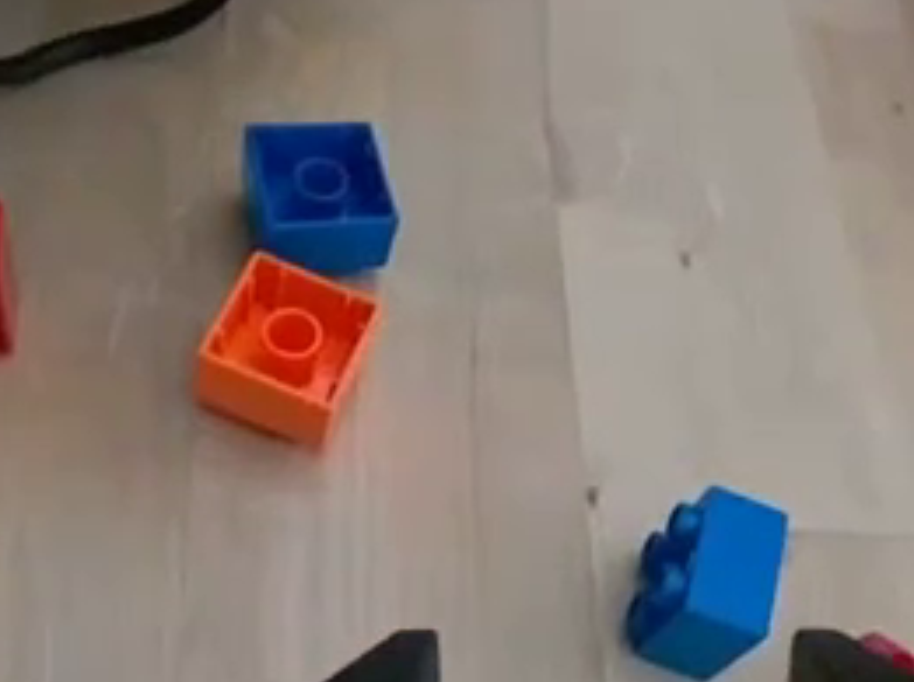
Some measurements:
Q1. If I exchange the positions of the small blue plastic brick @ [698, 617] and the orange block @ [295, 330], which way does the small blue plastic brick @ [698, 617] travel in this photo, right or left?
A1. Left

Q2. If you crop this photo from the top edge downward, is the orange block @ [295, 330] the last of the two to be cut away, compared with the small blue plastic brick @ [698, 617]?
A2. No

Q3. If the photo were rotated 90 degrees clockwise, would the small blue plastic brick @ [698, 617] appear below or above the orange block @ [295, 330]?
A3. Below

